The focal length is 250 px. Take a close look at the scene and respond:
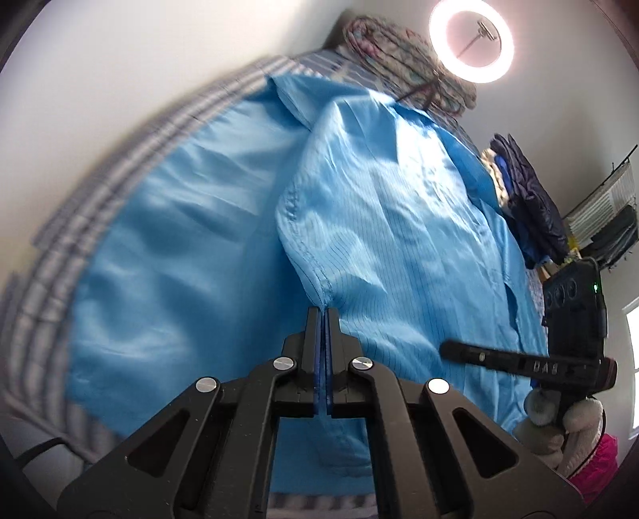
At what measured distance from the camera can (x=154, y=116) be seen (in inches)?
8.51

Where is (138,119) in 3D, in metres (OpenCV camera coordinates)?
(-0.205, -0.148, 0.191)

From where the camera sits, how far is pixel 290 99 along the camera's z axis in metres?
0.28

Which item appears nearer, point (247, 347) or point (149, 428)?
point (149, 428)

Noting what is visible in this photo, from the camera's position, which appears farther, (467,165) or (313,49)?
(313,49)

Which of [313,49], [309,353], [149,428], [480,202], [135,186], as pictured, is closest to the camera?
[149,428]

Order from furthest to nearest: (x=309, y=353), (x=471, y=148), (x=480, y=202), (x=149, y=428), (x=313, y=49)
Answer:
(x=471, y=148) → (x=313, y=49) → (x=480, y=202) → (x=309, y=353) → (x=149, y=428)

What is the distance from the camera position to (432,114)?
1.00 metres

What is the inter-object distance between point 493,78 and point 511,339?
69.2 cm

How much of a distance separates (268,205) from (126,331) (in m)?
0.15

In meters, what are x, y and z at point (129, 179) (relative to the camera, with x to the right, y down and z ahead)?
(-0.170, -0.064, 0.163)

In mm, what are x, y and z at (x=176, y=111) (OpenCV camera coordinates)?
(-175, -169, 226)

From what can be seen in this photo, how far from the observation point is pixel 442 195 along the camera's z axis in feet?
1.33

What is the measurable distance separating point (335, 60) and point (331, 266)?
3.418 ft

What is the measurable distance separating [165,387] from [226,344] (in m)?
0.05

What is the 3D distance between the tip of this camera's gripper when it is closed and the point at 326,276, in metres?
0.03

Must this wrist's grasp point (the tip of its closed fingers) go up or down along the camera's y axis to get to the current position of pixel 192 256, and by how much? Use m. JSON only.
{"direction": "up", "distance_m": 0.031}

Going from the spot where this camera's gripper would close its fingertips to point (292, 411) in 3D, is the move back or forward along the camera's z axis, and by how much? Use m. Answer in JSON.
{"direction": "back", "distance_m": 0.067}

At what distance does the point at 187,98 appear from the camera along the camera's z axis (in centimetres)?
25.9

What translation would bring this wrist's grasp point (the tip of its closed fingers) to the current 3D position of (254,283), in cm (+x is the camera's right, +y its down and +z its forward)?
(-4.6, -1.3, 3.4)

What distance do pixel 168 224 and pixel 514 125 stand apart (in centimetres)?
221.2

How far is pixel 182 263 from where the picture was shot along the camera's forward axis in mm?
150

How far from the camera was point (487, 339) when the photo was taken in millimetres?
270

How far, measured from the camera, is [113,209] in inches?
5.73

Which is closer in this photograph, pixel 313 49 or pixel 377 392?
pixel 377 392

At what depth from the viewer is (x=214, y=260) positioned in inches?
6.41

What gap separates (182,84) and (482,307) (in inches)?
20.48
